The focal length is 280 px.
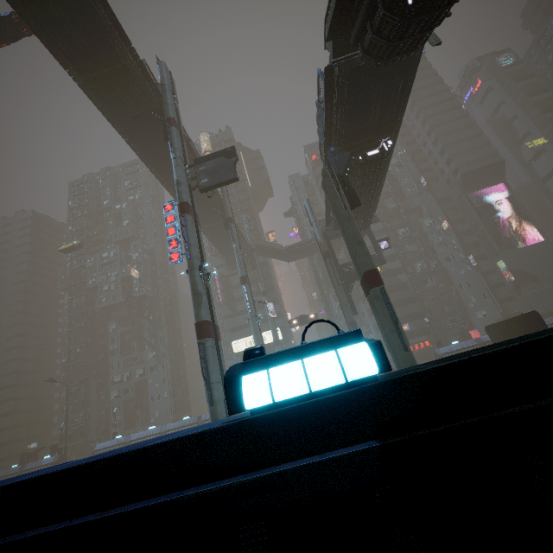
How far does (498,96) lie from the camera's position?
7581 cm

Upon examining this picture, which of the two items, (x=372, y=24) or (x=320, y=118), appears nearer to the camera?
(x=372, y=24)

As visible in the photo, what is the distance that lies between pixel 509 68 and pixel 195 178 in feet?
328

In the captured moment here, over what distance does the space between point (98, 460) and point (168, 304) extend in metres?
74.4

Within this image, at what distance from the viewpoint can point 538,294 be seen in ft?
163

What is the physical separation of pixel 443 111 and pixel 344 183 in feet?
210

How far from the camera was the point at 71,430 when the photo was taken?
57.0 meters

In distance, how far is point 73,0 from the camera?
18594 millimetres

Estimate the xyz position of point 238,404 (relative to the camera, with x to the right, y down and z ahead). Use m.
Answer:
(-0.31, 1.03, 2.21)

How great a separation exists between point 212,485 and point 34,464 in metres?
63.4

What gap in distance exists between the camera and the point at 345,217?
57.0 feet

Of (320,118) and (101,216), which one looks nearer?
(320,118)

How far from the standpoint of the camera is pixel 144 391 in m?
62.2

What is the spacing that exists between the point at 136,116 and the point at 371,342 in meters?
31.3

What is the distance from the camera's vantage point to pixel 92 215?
78312 mm

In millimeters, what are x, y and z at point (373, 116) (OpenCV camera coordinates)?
(6531, -10770, 18578)

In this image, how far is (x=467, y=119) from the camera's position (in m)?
61.6

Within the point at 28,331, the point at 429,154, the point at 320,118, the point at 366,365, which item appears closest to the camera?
the point at 366,365

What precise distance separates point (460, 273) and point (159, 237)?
246 ft

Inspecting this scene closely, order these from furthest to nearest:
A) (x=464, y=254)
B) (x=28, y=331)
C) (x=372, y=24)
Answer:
(x=28, y=331) → (x=464, y=254) → (x=372, y=24)

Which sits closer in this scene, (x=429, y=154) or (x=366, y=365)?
(x=366, y=365)

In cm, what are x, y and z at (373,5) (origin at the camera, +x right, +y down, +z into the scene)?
(397, -1107, 1130)

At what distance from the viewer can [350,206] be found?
1859 centimetres
